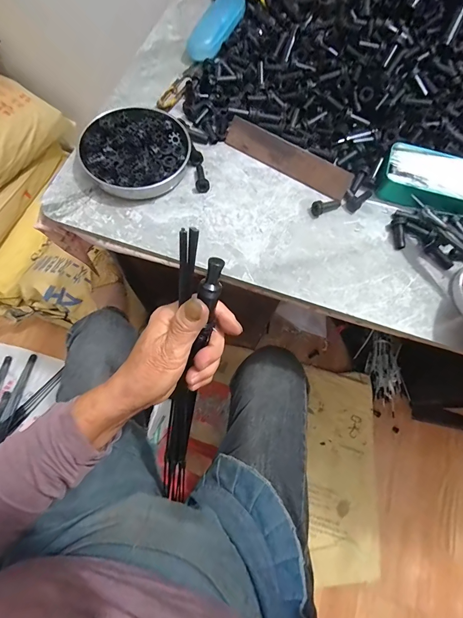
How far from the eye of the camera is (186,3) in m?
0.587

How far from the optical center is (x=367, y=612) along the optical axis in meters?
0.935

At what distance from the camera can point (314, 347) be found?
3.809 feet

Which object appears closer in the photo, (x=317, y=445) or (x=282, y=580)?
(x=282, y=580)

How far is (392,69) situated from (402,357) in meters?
0.851

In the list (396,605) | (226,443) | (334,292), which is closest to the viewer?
(334,292)

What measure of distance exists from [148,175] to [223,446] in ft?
1.402

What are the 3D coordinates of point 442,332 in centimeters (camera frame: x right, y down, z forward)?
(24.9, 2.8, 37.1)

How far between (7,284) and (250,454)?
106.0 centimetres

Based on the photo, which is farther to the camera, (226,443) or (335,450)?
(335,450)

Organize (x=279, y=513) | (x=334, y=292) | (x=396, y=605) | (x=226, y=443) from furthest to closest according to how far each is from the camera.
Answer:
(x=396, y=605) → (x=226, y=443) → (x=279, y=513) → (x=334, y=292)

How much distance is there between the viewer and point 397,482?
3.475ft

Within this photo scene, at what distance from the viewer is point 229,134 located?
1.453 ft

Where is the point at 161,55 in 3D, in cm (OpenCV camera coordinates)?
(-11.5, -41.4, 51.6)

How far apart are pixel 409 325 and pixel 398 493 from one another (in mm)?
956

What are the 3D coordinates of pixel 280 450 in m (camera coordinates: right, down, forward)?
(0.074, 0.212, 0.473)

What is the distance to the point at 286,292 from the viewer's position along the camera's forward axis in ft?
1.250

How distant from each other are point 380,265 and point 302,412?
26.2 cm

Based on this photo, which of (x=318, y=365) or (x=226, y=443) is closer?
(x=226, y=443)

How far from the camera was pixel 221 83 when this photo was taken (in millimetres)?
466

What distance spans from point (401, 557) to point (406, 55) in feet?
4.265

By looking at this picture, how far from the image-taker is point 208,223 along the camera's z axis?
40.7 centimetres

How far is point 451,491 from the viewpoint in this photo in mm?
1029
